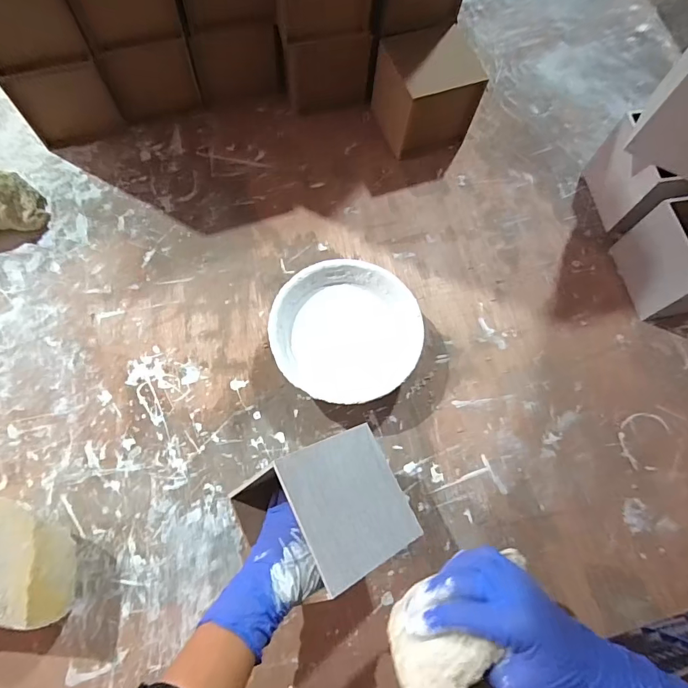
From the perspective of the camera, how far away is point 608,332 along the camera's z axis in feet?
1.877

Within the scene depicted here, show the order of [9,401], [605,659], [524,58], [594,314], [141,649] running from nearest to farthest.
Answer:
[605,659] → [141,649] → [9,401] → [594,314] → [524,58]

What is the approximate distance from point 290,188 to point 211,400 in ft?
1.055

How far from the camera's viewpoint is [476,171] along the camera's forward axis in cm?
66.1

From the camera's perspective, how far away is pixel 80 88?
558mm

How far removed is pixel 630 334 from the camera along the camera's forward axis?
570 mm

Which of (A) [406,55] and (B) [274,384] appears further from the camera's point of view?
(A) [406,55]

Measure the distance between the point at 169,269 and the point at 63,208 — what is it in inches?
6.74

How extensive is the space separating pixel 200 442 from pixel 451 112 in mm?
545

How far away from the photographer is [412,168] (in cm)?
65.5

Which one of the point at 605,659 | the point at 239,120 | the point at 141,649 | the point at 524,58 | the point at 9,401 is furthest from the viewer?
the point at 524,58

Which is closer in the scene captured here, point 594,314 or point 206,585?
point 206,585

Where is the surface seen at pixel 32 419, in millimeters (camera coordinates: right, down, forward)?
(-351, 85, 492)

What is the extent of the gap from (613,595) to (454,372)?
0.934 ft

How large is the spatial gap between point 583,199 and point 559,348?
24.9 centimetres

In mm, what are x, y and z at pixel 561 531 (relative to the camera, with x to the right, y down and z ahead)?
(240, 206, 481)

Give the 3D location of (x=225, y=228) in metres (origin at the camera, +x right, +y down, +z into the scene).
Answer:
(-0.163, -0.159, 0.603)

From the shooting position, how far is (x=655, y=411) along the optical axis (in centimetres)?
53.4

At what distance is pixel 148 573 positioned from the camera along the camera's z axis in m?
0.450

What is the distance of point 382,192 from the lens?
64.2 centimetres

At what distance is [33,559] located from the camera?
15.01 inches

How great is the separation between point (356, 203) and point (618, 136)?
0.359 metres

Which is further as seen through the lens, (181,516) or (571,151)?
(571,151)
